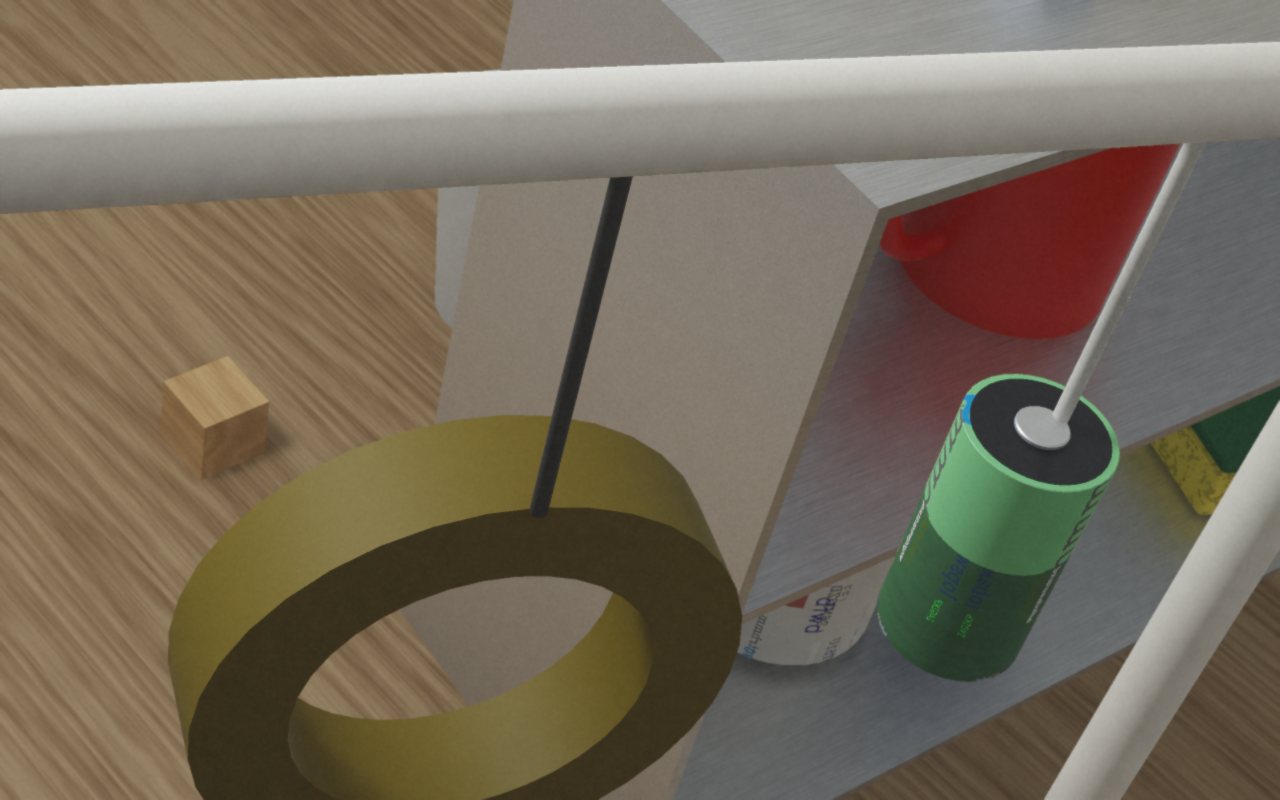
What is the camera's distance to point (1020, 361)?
2.390 feet

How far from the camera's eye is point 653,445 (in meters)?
0.615

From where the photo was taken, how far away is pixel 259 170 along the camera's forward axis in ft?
0.911

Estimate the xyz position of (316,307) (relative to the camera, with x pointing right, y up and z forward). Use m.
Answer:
(-0.149, 0.043, 0.922)

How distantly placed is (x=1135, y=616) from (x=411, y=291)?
36.3cm

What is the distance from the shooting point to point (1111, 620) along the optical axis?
874mm

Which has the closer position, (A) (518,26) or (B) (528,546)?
(B) (528,546)

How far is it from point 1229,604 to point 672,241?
193mm

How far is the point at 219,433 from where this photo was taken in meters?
0.820

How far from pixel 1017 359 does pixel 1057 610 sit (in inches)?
7.24

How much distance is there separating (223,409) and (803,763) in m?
0.276

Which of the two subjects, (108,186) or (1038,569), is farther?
(1038,569)

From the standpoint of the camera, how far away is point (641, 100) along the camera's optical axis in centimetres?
29.8

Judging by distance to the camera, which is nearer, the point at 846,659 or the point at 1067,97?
the point at 1067,97

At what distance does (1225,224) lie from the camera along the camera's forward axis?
81.9cm

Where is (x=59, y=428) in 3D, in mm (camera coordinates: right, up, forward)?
(-243, -12, 837)

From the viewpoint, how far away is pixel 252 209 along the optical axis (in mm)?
962
